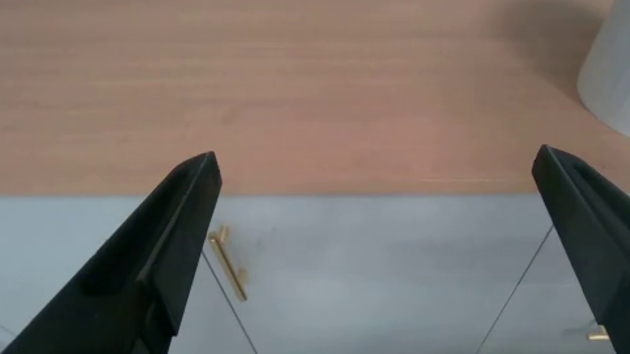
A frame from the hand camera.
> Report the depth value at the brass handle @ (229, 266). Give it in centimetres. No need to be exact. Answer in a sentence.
Measured from the camera, the brass handle @ (229, 266) is 49 centimetres away.
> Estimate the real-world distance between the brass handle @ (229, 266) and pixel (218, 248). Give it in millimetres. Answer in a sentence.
The Euclidean distance from the brass handle @ (229, 266) to pixel (218, 248) measures 47 millimetres.
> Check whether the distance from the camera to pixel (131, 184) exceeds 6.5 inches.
yep
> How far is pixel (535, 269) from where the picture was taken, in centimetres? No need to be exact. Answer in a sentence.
In this image, the depth of pixel (535, 269) is roughly 49 centimetres.
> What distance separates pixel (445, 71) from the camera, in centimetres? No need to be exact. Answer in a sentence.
Pixel (445, 71) has a depth from the camera of 47 centimetres.
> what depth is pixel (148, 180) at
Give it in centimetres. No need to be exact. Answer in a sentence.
From the viewpoint of this photo, pixel (148, 180) is 39 centimetres away.
